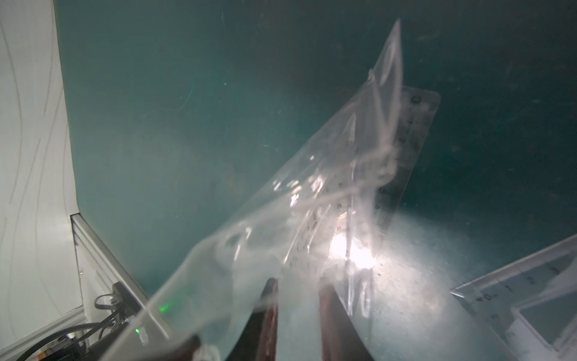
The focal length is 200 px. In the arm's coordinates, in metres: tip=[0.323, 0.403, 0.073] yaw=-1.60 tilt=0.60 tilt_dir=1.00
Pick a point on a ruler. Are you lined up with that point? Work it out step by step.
Ruler: pixel (520, 301)
Where the gripper would land if lowered straight down: (334, 241)
Gap right in the picture ≈ 0.095 m
Gap up in the picture ≈ -0.008 m
Picture right, in the arm's axes = (cos(yaw), sin(yaw)) = (cos(-1.60), sin(-1.60)) = (-0.029, -1.000)
Picture up, in the arm's axes = (-sin(yaw), cos(yaw)) = (1.000, -0.029)
Move = gap right * picture right + gap up * picture up = 0.095 * (-0.029, -1.000) + (-0.008) * (1.000, -0.029) = (-0.011, -0.095) m
Target = tip + move = (0.323, 0.403) + (-0.011, -0.095) = (0.312, 0.308) m
Distance to move = sqrt((-0.011)^2 + (-0.095)^2) = 0.096 m
Lined up (within 0.02 m)? 0.096 >= 0.02, so no
